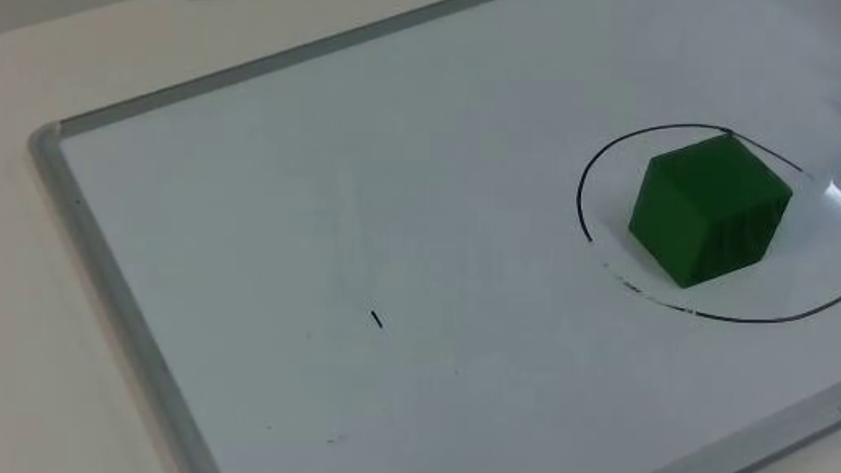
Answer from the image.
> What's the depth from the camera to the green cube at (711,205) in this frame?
Maybe 18.6 inches.
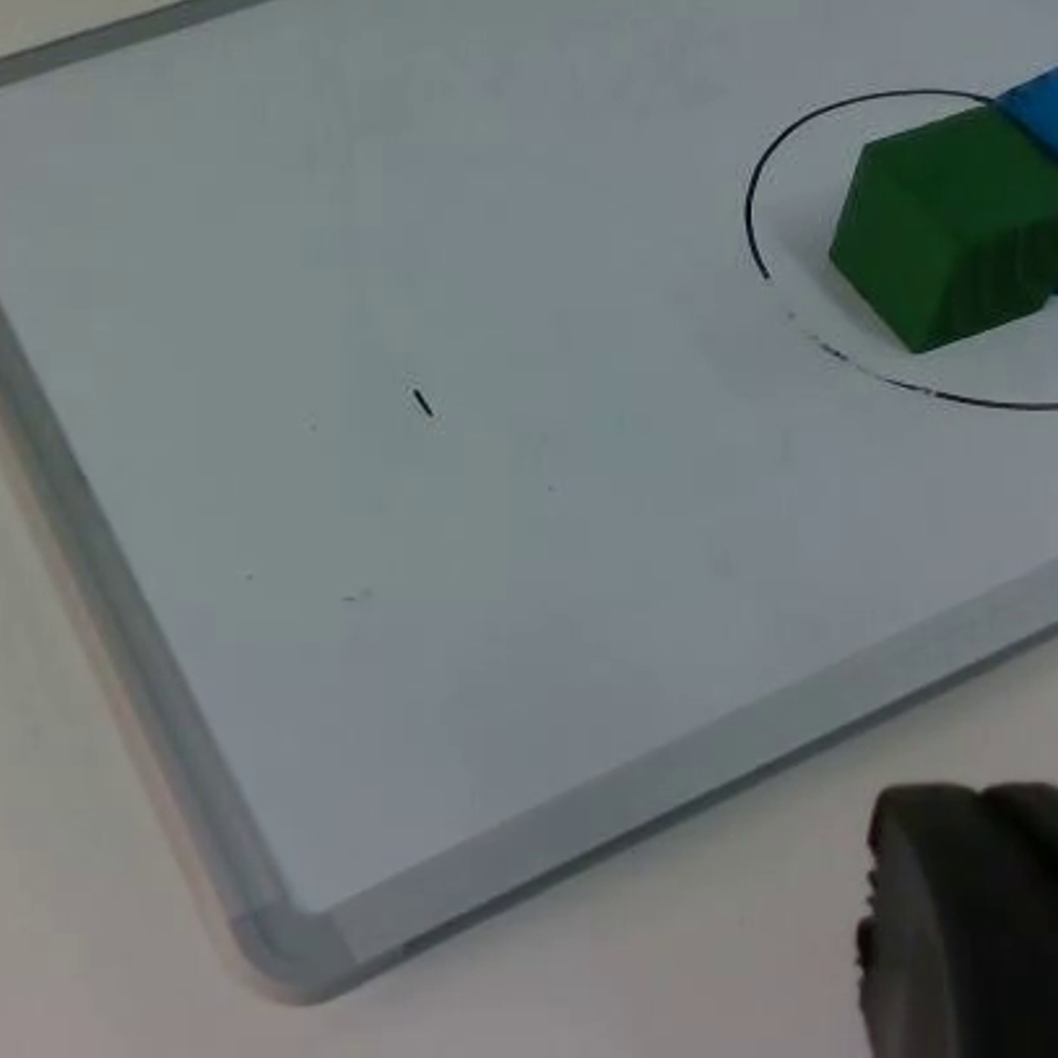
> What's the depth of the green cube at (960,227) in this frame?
Maybe 18.6 inches.
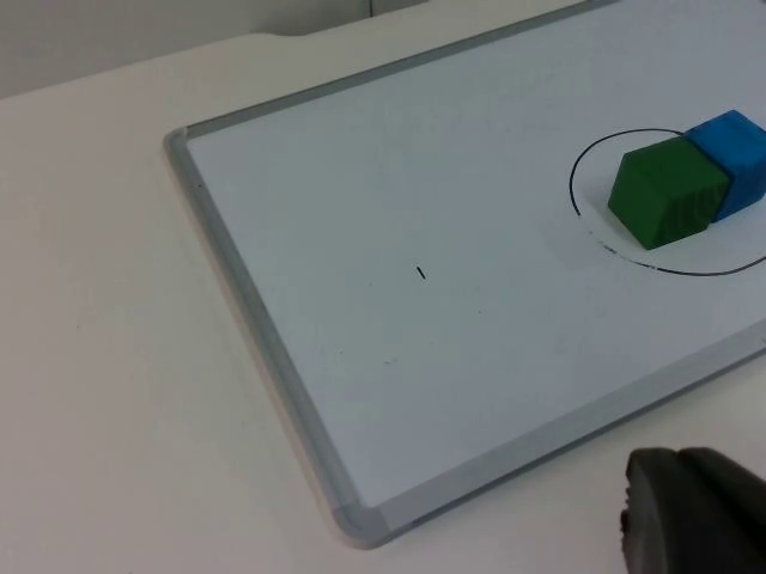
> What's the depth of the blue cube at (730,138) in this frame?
Maybe 19.6 inches.
